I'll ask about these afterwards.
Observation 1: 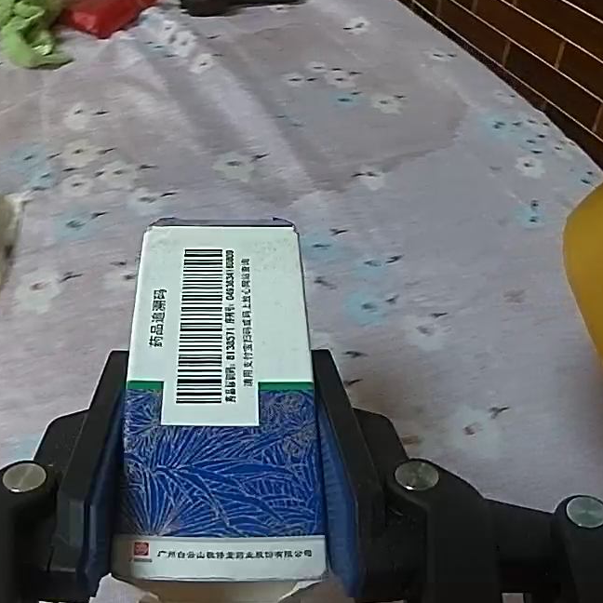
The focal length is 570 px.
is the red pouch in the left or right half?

left

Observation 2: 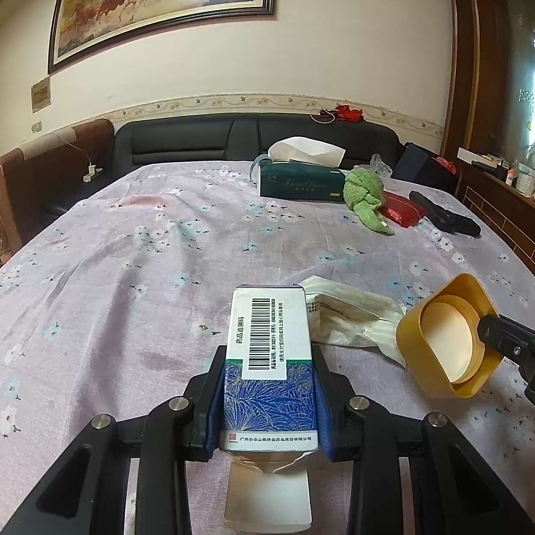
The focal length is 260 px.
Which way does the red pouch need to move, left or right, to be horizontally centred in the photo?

left

